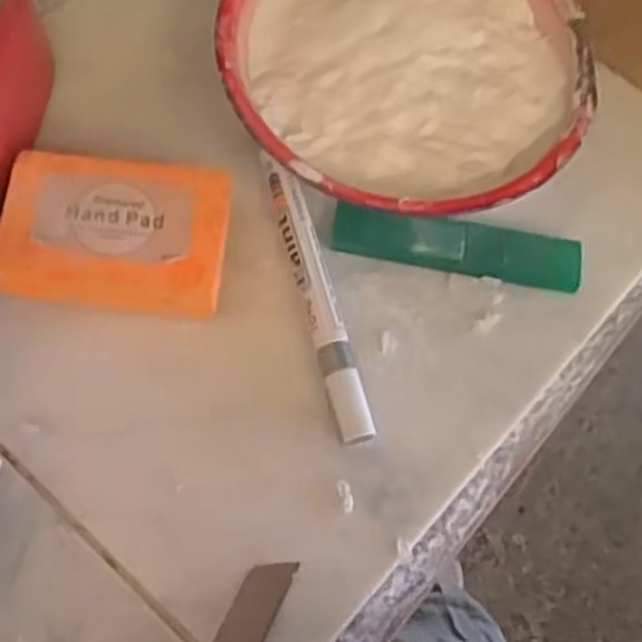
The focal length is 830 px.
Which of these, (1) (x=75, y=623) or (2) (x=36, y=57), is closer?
(1) (x=75, y=623)

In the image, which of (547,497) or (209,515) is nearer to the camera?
(209,515)

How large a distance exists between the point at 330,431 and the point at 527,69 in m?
0.191

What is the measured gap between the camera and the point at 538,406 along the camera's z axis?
1.265 ft

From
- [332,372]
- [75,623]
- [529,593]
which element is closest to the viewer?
[75,623]

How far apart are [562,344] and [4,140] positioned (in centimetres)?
26.5

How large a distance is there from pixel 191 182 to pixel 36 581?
17.7 centimetres

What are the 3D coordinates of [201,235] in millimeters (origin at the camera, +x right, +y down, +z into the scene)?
(-51, -36, 351)

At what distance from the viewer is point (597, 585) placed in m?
1.128

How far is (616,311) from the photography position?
410 millimetres

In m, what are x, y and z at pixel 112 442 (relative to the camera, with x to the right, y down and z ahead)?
(-0.087, 0.051, 0.339)

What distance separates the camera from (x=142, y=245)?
343mm

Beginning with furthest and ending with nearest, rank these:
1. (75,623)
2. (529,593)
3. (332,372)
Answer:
1. (529,593)
2. (332,372)
3. (75,623)

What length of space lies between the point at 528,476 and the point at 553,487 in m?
0.037

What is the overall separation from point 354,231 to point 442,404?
3.47 inches

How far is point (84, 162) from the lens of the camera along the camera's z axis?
1.170ft

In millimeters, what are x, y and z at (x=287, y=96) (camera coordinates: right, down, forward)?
(-16, -102, 380)

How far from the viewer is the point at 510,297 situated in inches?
15.31

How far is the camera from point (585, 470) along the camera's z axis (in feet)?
3.969

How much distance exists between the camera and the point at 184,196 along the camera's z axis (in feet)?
1.172

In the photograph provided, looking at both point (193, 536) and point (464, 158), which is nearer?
point (193, 536)

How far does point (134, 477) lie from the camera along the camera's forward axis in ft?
1.104
